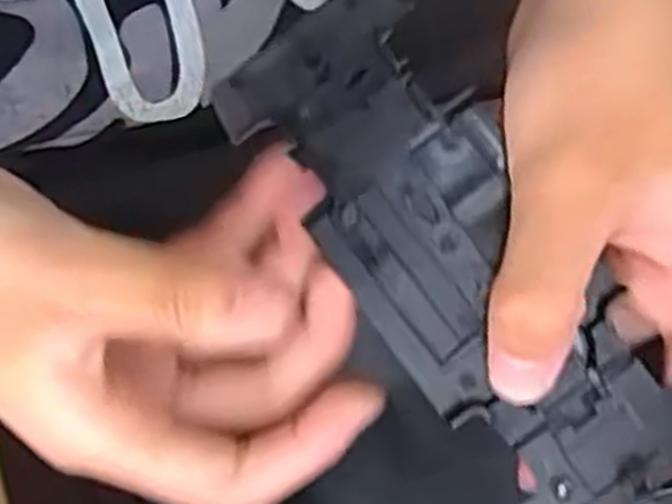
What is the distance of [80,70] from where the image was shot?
34.7 centimetres

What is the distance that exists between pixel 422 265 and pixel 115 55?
7.09 inches

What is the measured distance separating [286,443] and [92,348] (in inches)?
1.97

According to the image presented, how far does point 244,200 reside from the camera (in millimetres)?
248

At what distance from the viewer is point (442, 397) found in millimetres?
208

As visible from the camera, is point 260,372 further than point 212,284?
Yes

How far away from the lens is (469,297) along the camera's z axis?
0.209m

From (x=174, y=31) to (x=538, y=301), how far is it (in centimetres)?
20.6

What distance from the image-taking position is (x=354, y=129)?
0.215 metres

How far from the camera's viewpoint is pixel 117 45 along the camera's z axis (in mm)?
344

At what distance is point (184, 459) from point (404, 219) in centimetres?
7.5

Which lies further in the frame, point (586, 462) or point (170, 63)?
point (170, 63)

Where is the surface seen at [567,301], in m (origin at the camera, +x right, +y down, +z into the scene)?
(0.045, 0.010, 0.184)

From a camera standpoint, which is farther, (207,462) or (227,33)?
(227,33)

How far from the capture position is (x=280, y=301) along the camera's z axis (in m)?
0.189

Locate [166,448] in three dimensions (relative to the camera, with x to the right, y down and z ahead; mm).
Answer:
(-39, 45, 219)

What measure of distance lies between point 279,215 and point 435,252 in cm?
5.1

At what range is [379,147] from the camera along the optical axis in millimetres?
214

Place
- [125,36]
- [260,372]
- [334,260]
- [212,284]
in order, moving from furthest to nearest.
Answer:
1. [125,36]
2. [260,372]
3. [334,260]
4. [212,284]

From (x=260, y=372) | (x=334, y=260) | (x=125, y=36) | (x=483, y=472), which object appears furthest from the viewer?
(x=483, y=472)

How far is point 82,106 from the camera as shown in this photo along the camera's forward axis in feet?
1.150

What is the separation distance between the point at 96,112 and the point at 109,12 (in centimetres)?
3.6

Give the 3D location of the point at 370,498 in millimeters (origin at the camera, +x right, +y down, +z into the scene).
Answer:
(15, 104, 400)
